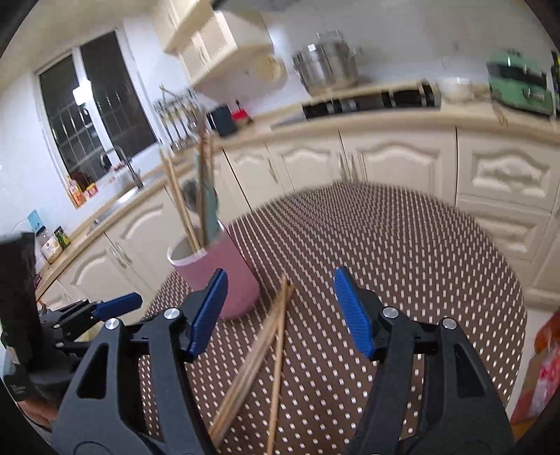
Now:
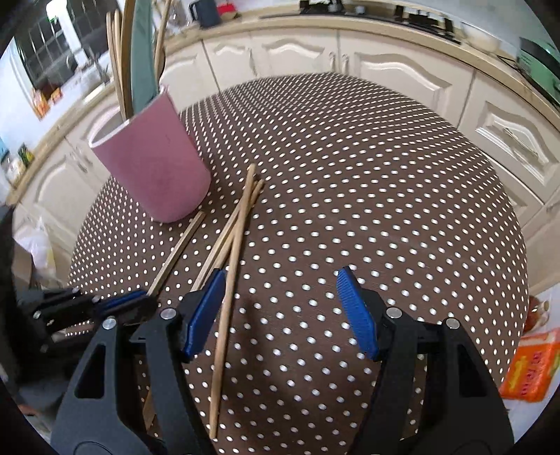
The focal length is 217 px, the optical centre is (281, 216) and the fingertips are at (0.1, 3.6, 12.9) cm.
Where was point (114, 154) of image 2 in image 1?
[193, 274]
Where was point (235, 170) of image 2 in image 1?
[275, 276]
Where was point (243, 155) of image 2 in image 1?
[279, 264]
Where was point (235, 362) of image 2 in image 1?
[286, 427]
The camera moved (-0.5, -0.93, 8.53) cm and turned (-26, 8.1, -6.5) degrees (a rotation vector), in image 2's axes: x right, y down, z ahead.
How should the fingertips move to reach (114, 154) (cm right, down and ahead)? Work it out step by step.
Match in image 1: (193, 274)
Lens distortion: too large to triangulate
Estimated depth ≈ 12.1 cm
Right of the camera ≈ -12.4 cm
Down from the camera ≈ -4.6 cm
Offset = (right, down, depth) − fingertips = (-12.4, -4.6, 12.1) − (0.1, 3.6, 12.9) = (-12.5, -8.2, -0.8) cm
If I closed now, would that point be between the fingertips? no
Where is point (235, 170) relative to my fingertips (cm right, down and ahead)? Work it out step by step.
Match in image 1: (275, 276)
Lens distortion: small
Corrected for the turn = (275, 276) rotated by (26, -8.1, 6.5) degrees = (243, 173)
Parallax in x = 243 − 235 = 8 px, too small to triangulate
Estimated depth ≈ 21.8 cm
Right of the camera ≈ -4.8 cm
Down from the camera ≈ -4.7 cm
Offset = (right, down, depth) − fingertips = (-4.8, -4.7, 21.8) − (0.1, 3.6, 12.9) = (-4.9, -8.3, 8.9) cm
If I closed now, would that point be between the fingertips? no
